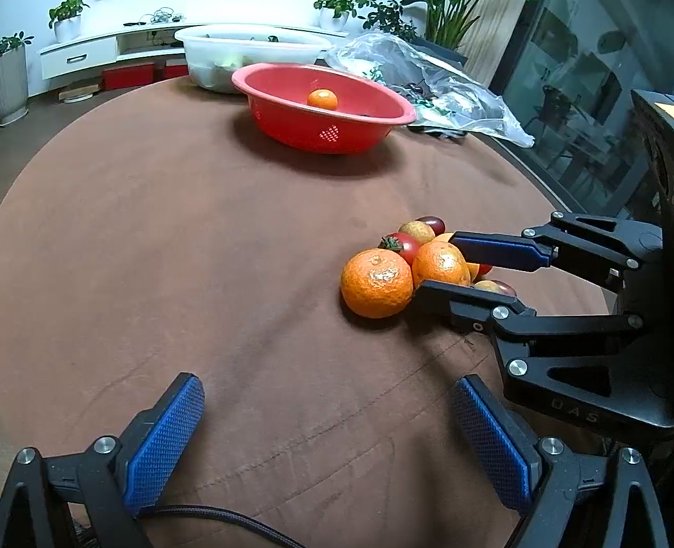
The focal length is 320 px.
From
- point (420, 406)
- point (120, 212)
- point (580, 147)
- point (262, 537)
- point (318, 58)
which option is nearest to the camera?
point (262, 537)

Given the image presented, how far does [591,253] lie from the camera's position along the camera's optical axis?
0.409ft

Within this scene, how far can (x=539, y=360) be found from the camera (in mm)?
97

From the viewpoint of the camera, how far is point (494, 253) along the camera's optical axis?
6.45 inches

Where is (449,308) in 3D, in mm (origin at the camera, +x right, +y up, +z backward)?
(55, -16, -150)

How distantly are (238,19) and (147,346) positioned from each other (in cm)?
220.0

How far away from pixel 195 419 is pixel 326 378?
6.9 cm

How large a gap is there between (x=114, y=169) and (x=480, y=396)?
30.1cm

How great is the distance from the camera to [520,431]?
0.071 m

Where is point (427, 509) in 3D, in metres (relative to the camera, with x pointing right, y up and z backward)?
(0.043, -0.109, -0.116)

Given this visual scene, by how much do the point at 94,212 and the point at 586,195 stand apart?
2.609 metres

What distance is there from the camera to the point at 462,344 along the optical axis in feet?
0.613

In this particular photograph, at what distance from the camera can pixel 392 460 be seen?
0.426 ft

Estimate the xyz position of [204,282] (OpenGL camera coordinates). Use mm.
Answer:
(-75, -4, -170)

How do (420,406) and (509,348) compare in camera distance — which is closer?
(509,348)

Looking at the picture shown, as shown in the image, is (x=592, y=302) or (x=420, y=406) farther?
(x=592, y=302)

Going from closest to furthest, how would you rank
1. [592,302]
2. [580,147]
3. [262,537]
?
1. [262,537]
2. [592,302]
3. [580,147]

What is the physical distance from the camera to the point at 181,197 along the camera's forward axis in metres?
0.212

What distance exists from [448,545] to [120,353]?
185mm

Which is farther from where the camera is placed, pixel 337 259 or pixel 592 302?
pixel 592 302

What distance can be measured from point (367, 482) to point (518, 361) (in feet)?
0.271

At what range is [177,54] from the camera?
1440 mm

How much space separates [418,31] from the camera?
1805 mm
